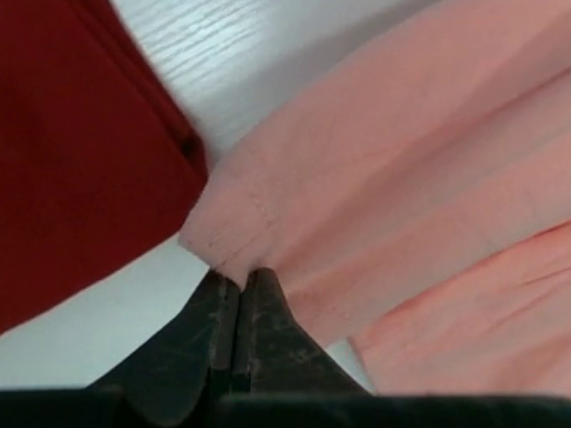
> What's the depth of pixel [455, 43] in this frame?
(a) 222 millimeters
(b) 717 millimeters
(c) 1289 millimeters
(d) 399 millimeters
a
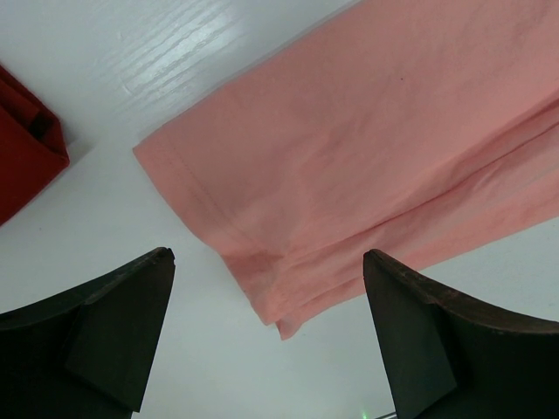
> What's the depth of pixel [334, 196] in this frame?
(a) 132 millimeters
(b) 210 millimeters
b
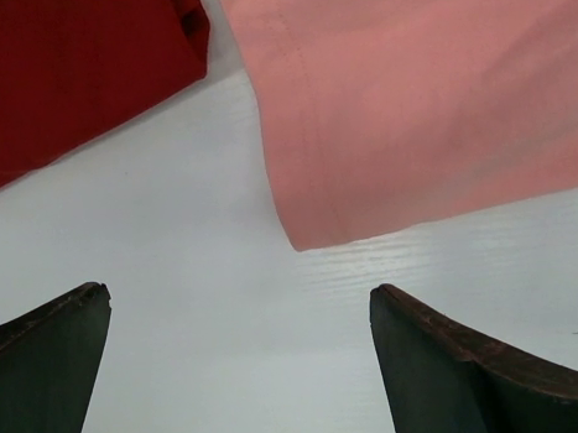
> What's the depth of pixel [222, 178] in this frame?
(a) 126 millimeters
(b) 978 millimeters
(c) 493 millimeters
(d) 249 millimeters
d
